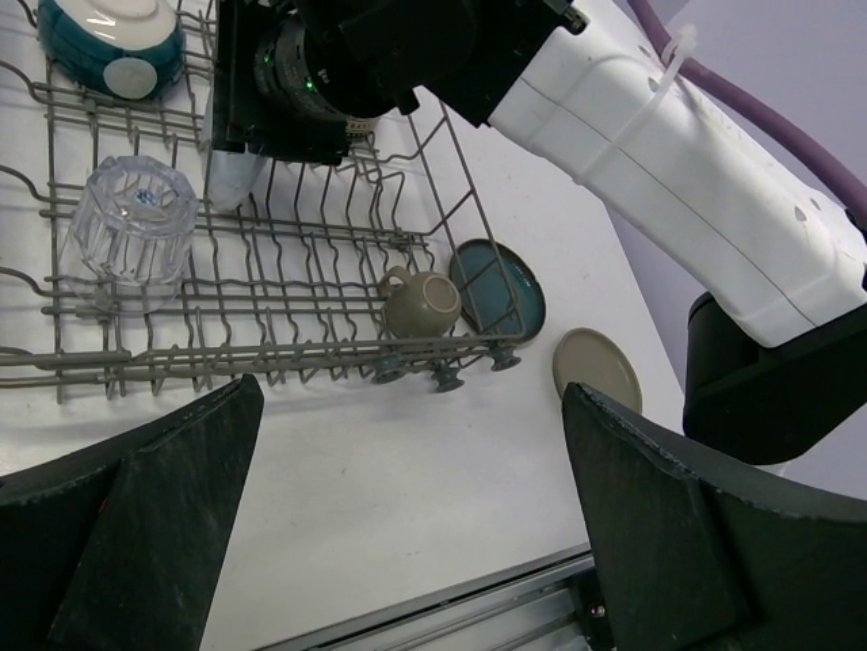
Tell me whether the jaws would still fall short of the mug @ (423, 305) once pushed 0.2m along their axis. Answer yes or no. yes
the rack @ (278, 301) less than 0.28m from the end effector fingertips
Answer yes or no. no
